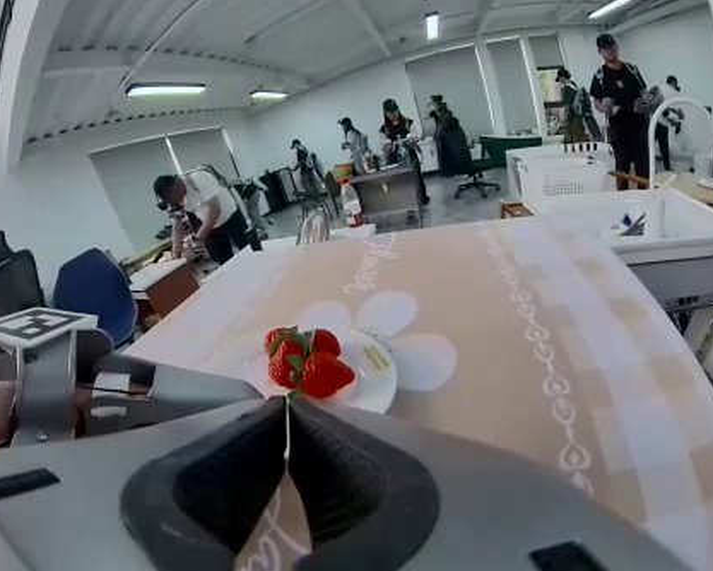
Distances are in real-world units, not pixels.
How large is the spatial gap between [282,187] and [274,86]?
1902mm

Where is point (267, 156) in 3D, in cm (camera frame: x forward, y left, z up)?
(471.6, 173.5, 269.0)

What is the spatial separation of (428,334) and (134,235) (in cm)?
452.1

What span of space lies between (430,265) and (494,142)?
207.51 inches

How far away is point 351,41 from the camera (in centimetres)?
328.9

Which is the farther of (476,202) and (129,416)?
(476,202)

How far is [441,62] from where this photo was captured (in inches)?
164.01

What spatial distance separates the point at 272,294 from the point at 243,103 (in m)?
5.439

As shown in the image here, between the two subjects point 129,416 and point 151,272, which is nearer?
point 129,416

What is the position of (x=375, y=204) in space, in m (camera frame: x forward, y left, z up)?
(3.264, -0.263, 1.030)

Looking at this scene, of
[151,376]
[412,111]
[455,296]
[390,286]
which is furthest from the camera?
[412,111]

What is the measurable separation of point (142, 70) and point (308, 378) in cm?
342.6

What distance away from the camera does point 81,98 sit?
1.423 m

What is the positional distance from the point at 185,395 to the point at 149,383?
2.8 centimetres

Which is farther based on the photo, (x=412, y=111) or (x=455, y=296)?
(x=412, y=111)

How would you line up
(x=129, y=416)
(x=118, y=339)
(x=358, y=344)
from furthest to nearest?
1. (x=118, y=339)
2. (x=358, y=344)
3. (x=129, y=416)

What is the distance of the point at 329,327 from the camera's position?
268mm

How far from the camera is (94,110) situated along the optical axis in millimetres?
1798

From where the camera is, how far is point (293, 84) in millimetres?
3988

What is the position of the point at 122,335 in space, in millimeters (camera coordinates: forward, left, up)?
(871, 1062, -258)

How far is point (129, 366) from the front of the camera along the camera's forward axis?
0.112m

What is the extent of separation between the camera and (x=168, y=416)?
10.8 centimetres

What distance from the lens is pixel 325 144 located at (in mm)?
4553
